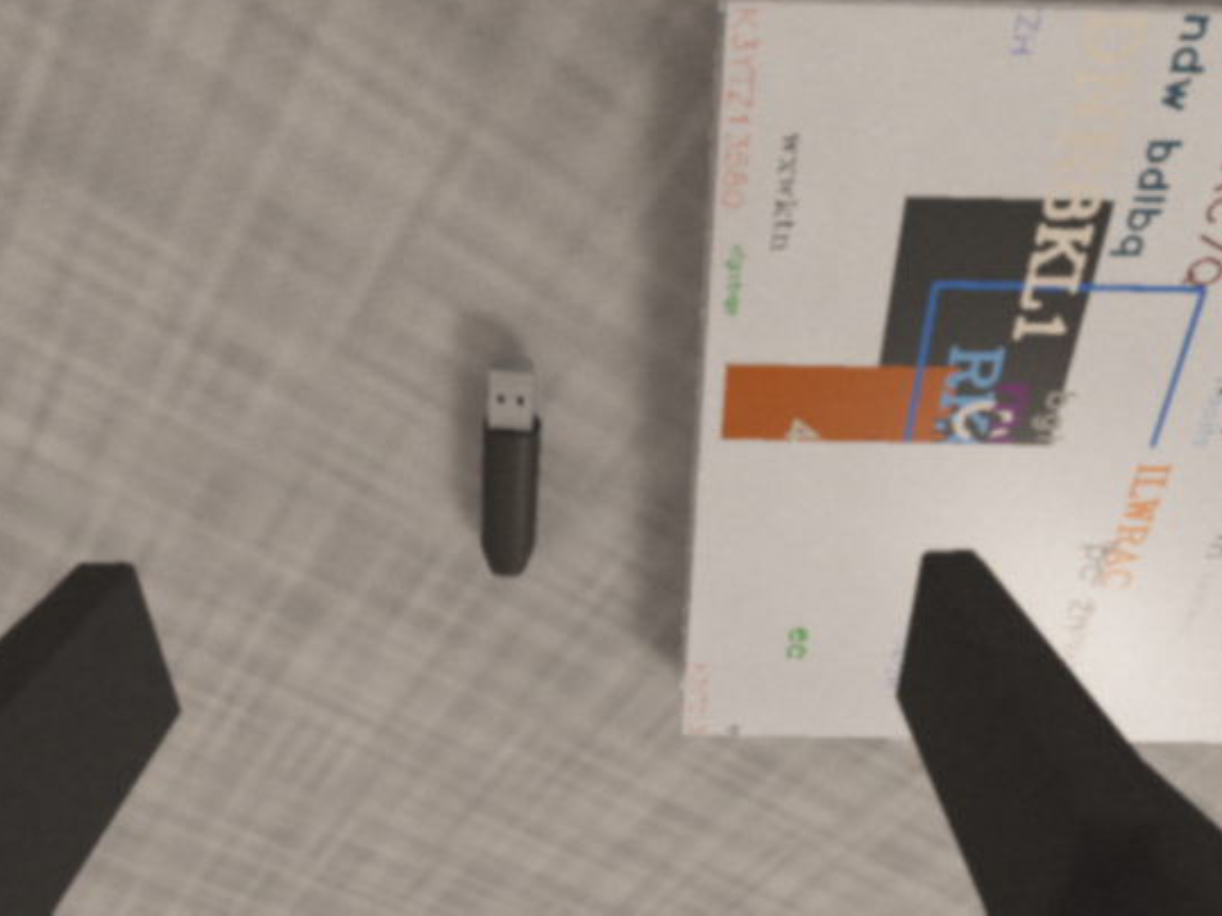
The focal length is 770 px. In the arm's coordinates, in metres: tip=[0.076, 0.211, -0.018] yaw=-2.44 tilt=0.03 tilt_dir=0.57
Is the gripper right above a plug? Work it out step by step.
Plug: at (511, 468)
Where the gripper would land: (577, 398)
Offset right in the image ≈ -0.013 m
Offset up in the image ≈ -0.010 m
Image right, in the arm's axes = (cos(yaw), sin(yaw)) = (cos(-2.44), sin(-2.44)) = (-0.764, -0.645)
Image up, in the arm's axes = (-sin(yaw), cos(yaw)) = (0.645, -0.764)
Move = offset right · image right + offset up · image up = -0.013 · (-0.764, -0.645) + (-0.010) · (0.645, -0.764) = (0.003, 0.016) m
Goal = tip + move = (0.076, 0.211) + (0.003, 0.016) = (0.079, 0.227) m
Length of the move = √(0.003² + 0.016²) = 0.016 m
Lined up (within 0.02 m)? 0.016 < 0.02, so yes
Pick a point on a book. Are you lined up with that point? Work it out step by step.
Book: at (1032, 357)
Where the gripper would land: (577, 398)
Offset right in the image ≈ 0.081 m
Offset up in the image ≈ 0.015 m
Image right, in the arm's axes = (cos(yaw), sin(yaw)) = (cos(-2.44), sin(-2.44)) = (-0.764, -0.645)
Image up, in the arm's axes = (-sin(yaw), cos(yaw)) = (0.645, -0.764)
Move = offset right · image right + offset up · image up = 0.081 · (-0.764, -0.645) + 0.015 · (0.645, -0.764) = (-0.052, -0.064) m
Goal = tip + move = (0.076, 0.211) + (-0.052, -0.064) = (0.024, 0.147) m
Length of the move = √((-0.052)² + (-0.064)²) = 0.082 m
Lined up (within 0.02 m)? 0.082 ≥ 0.02, so no
